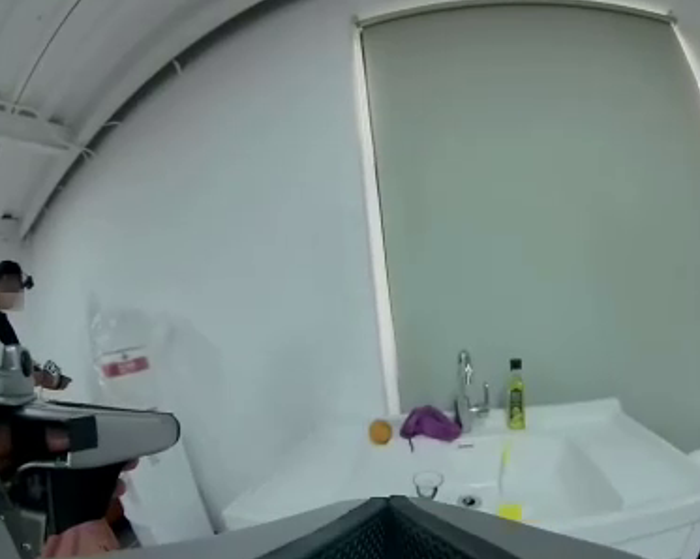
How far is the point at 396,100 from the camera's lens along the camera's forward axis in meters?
1.087

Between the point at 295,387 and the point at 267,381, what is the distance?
0.418 feet

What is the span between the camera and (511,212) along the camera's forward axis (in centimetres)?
89.4

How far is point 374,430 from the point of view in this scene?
76.9 centimetres

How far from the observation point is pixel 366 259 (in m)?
0.933

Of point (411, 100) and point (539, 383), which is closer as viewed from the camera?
point (539, 383)

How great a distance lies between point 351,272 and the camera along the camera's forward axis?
948mm

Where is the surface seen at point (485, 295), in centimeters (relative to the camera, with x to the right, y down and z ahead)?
(45.3, 3.9, 89.7)

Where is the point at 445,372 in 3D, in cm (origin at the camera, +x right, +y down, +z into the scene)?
(33.4, 31.9, 91.6)

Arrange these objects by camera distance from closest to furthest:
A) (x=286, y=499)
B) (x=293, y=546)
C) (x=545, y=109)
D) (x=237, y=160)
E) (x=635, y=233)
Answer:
1. (x=293, y=546)
2. (x=286, y=499)
3. (x=635, y=233)
4. (x=545, y=109)
5. (x=237, y=160)

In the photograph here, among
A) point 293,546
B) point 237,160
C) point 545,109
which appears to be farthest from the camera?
point 237,160

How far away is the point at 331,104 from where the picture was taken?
1.036 meters

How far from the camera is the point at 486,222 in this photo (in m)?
0.921

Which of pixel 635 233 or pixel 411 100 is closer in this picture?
pixel 635 233

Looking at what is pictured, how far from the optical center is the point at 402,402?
962 mm

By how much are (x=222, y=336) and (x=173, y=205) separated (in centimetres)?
68.2

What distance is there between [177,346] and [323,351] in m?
0.773

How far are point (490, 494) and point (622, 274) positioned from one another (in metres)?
0.858

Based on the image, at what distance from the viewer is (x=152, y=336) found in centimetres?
121.3

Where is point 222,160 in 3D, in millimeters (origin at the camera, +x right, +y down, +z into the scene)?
(-540, -517, 1205)

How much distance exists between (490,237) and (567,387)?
0.595 m

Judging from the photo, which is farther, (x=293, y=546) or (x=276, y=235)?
(x=276, y=235)

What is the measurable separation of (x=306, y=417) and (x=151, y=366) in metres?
0.782
